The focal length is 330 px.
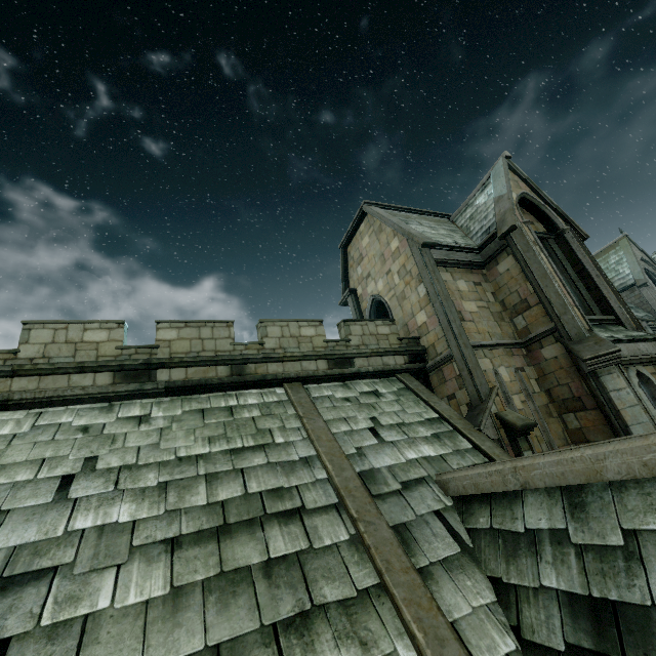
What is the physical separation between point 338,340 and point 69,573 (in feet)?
27.5

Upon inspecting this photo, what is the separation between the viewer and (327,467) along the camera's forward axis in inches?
275

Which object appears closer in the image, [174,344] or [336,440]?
[336,440]

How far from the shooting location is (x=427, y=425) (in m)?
9.14

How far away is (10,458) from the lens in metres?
6.30

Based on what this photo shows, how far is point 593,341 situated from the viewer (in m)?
9.62

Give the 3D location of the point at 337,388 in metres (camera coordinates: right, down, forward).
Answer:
(0.31, 1.93, 10.38)

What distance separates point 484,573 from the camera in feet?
17.7

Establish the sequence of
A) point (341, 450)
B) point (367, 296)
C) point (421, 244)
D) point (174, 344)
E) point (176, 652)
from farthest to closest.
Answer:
1. point (367, 296)
2. point (421, 244)
3. point (174, 344)
4. point (341, 450)
5. point (176, 652)

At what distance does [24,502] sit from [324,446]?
5.45m

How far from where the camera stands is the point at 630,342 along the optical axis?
10398mm

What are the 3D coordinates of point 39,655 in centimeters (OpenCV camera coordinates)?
(-335, 380, 380)

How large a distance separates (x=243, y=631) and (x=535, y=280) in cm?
1205

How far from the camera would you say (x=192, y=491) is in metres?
6.15

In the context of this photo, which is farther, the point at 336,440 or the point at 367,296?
the point at 367,296

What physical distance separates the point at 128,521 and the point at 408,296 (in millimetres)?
11242

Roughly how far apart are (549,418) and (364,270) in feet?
32.6

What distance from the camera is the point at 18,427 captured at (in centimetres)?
707

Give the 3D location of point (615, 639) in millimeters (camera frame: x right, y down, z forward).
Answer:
(3169, 3429, 3615)

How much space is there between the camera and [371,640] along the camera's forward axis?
435 cm

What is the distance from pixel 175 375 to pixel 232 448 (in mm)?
2946

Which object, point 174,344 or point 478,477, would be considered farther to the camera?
point 174,344

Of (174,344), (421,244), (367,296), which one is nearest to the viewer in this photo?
(174,344)
